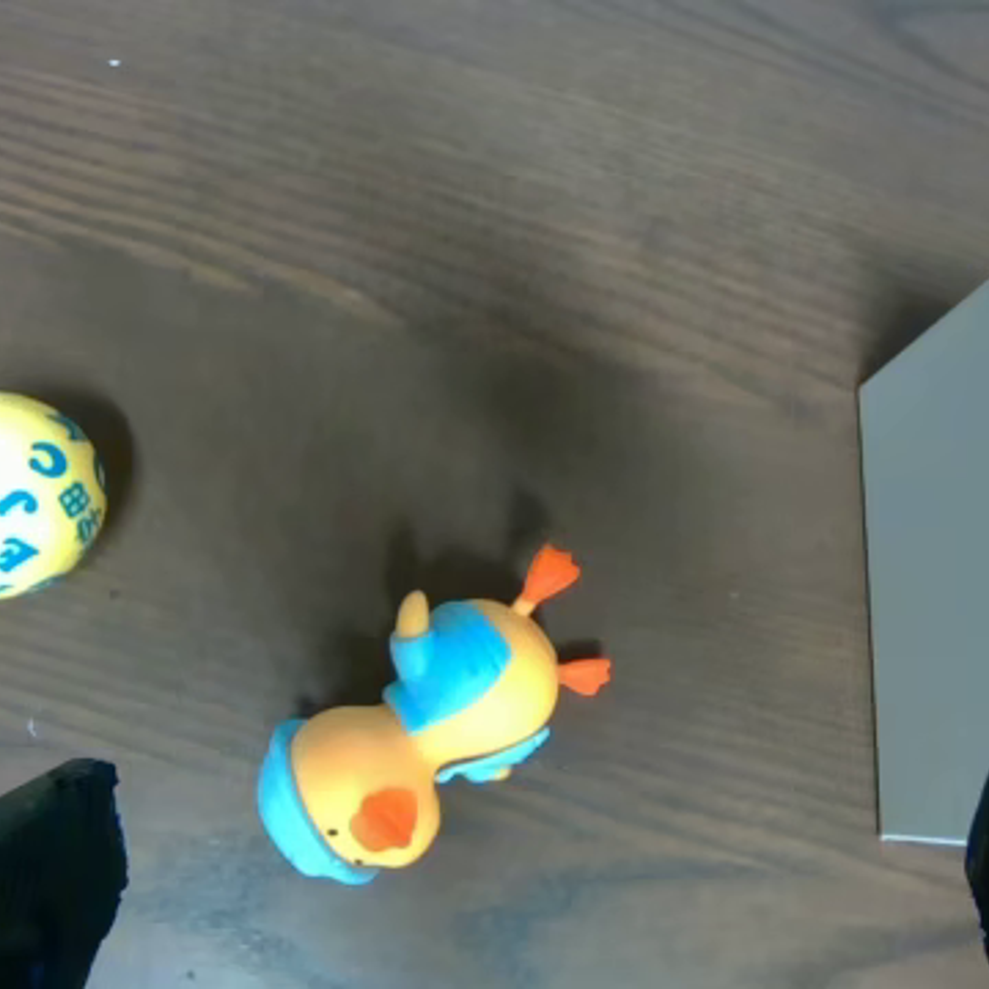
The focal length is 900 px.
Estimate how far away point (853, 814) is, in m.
0.33
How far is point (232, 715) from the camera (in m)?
0.30
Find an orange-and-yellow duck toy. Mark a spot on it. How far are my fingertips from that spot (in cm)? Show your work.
Where the fingertips would meet: pixel (528, 811), depth ≈ 9.5 cm
Orange-and-yellow duck toy: pixel (358, 759), depth ≈ 26.0 cm
Ahead = object depth − fingertip depth = 26.0 − 9.5 = 16.5 cm
Right of the fingertips ≈ -5.1 cm
Down from the fingertips ≈ 4.3 cm
Straight-line distance = √(ahead² + right² + down²) = √(16.5² + (-5.1)² + 4.3²) = 17.8 cm
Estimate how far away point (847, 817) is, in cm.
33.0
